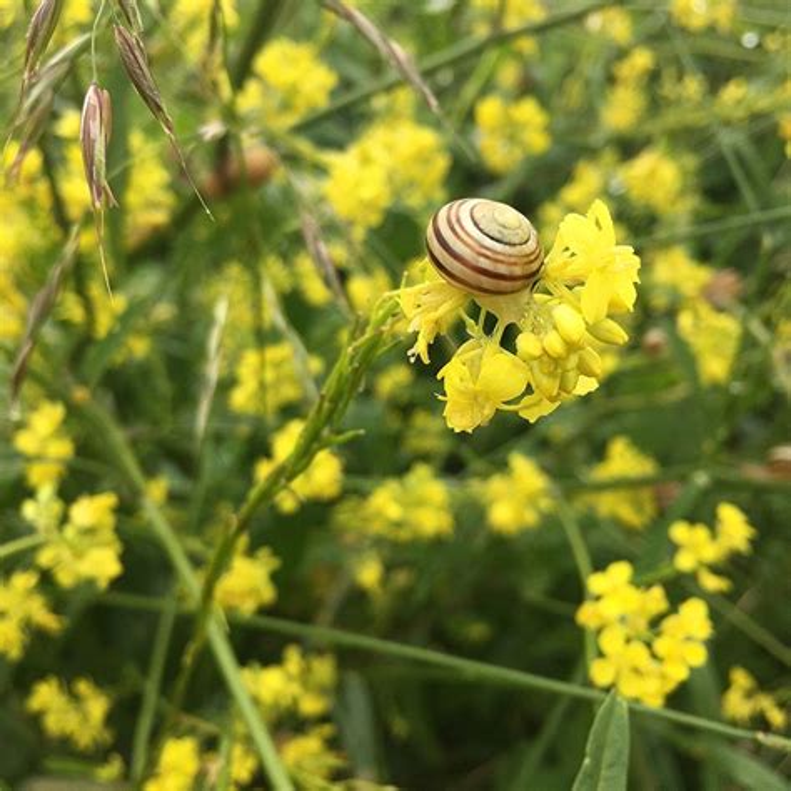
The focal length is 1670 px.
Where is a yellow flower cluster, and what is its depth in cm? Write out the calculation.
Position in the image: (539, 322)
Endpoints: (446, 386), (636, 256)
Span in the image = sqrt((636 - 446)^2 + (386 - 256)^2) = 230 px
Real span ≈ 3.3 cm
Depth = focal length * real span / span in the image = 1670 * 3.3 / 230 = 24.0 cm
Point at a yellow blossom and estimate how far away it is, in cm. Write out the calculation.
Position in the image: (594, 262)
Endpoints: (573, 214), (616, 311)
Span in the image = sqrt((616 - 573)^2 + (311 - 214)^2) = 106 px
Real span ≈ 1.5 cm
Depth = focal length * real span / span in the image = 1670 * 1.5 / 106 = 23.6 cm
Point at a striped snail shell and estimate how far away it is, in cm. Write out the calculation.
Position in the image: (484, 247)
Endpoints: (428, 227), (541, 266)
Span in the image = sqrt((541 - 428)^2 + (266 - 227)^2) = 120 px
Real span ≈ 1.6 cm
Depth = focal length * real span / span in the image = 1670 * 1.6 / 120 = 22.3 cm
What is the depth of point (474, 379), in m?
0.242
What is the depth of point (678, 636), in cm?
33.3
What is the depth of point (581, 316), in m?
0.242
